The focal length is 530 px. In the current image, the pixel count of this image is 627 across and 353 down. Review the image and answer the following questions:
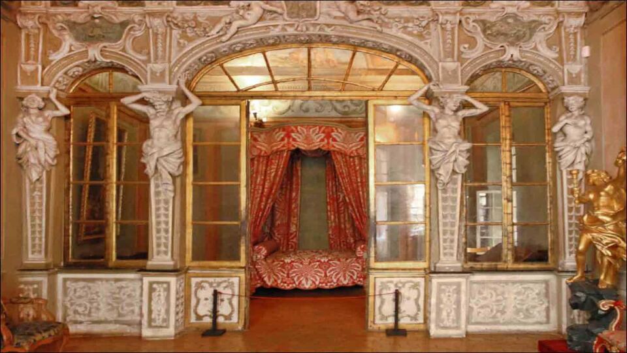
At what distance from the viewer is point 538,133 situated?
5754 millimetres

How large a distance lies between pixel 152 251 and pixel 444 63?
355 cm

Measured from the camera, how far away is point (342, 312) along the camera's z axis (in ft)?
21.7

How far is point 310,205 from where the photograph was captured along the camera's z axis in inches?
370

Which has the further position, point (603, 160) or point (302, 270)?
point (302, 270)

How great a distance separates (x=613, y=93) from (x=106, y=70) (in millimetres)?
5161

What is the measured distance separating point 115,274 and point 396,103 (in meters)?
3.47

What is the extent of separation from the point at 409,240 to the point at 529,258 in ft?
4.17

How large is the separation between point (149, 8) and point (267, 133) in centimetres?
337

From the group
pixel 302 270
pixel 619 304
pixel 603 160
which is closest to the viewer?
pixel 619 304

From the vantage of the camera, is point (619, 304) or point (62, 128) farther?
point (62, 128)

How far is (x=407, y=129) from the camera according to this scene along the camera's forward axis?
18.9ft

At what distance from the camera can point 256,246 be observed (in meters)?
7.98

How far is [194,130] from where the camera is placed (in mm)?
5785

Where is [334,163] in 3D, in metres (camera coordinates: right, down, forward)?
(0.34, -0.22, 8.63)

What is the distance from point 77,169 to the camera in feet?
18.9

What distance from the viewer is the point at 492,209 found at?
5703 mm

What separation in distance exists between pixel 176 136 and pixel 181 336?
2.04m

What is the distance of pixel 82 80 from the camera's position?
19.0ft

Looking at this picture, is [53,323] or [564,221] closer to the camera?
[53,323]

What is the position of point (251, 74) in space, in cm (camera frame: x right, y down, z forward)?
(-70, -113, 595)

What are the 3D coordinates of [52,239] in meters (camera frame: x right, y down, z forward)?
(-2.69, 0.65, 5.51)

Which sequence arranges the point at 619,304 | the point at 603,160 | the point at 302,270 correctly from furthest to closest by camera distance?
the point at 302,270 > the point at 603,160 > the point at 619,304
